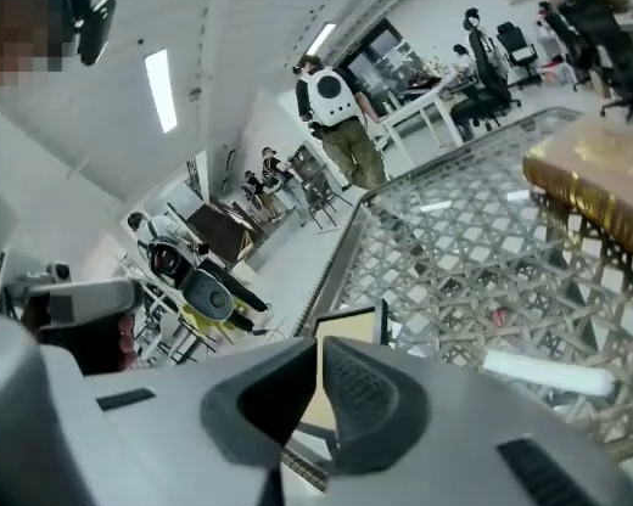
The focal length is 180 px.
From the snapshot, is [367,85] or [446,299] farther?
[367,85]

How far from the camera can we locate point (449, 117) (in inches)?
38.83

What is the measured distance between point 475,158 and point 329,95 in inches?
51.58

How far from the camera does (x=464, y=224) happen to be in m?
0.218

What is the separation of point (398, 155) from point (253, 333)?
3.676m

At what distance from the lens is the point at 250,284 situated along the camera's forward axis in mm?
3142

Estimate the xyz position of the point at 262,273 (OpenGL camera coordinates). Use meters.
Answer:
(-0.968, -0.363, -3.209)

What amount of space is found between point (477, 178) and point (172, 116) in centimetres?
273.8

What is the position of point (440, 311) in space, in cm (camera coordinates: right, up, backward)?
(13.0, -6.4, -16.8)

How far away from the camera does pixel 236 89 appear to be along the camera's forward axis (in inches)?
95.00

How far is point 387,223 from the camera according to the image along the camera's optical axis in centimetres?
36.4

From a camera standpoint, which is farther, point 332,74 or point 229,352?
point 229,352

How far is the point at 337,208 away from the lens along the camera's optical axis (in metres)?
2.978

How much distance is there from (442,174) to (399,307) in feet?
1.100

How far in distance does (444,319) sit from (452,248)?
101 mm

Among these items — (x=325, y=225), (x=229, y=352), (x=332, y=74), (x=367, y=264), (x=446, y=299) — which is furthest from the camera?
(x=325, y=225)

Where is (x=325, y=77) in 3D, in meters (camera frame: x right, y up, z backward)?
(0.064, 1.317, -1.044)

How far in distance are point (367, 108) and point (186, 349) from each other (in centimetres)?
380.7

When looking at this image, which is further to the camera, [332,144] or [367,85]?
[367,85]

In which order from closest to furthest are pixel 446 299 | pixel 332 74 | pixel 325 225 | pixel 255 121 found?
pixel 446 299
pixel 332 74
pixel 325 225
pixel 255 121

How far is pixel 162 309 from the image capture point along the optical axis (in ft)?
7.769

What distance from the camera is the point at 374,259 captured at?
0.308 m

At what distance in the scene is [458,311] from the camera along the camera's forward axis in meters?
0.154
